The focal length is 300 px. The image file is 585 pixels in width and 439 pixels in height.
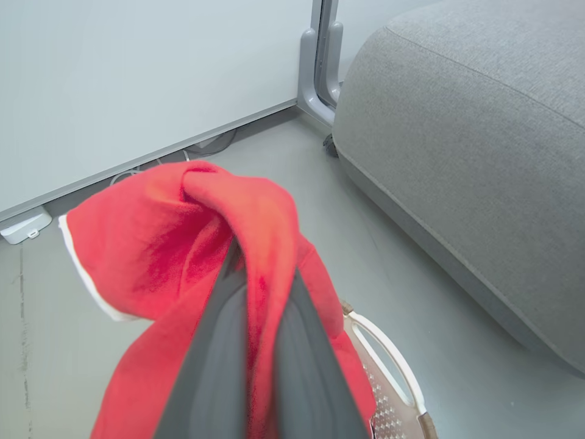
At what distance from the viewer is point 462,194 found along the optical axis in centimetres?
39.2

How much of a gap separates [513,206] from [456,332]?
0.249 metres

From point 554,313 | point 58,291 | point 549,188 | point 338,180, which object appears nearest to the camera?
point 549,188

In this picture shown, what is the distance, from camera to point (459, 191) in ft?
1.295

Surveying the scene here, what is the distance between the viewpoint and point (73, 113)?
0.475m

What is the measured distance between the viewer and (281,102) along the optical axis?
0.743 meters

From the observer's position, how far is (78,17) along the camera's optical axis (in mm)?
393

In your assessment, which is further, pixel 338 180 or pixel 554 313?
pixel 338 180

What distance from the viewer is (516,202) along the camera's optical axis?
1.117ft

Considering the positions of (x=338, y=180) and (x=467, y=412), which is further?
(x=338, y=180)

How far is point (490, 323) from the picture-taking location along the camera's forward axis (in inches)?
20.04

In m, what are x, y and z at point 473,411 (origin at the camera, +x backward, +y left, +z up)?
(-0.431, -0.252, -0.268)

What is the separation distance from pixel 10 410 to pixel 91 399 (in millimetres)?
123

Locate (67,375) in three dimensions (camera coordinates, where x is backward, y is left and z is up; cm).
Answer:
(-42.5, 34.5, -24.2)

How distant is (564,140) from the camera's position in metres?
0.296

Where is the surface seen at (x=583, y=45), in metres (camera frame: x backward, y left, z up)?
(-0.336, -0.329, 0.196)

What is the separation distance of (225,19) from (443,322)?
654 millimetres

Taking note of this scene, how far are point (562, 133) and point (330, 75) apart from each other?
22.59 inches

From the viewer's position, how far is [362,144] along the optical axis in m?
0.519

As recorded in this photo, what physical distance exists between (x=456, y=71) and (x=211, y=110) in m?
0.470

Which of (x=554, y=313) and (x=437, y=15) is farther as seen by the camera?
(x=437, y=15)

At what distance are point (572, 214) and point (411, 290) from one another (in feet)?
0.917

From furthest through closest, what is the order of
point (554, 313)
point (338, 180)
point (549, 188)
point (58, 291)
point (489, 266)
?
1. point (338, 180)
2. point (58, 291)
3. point (489, 266)
4. point (554, 313)
5. point (549, 188)
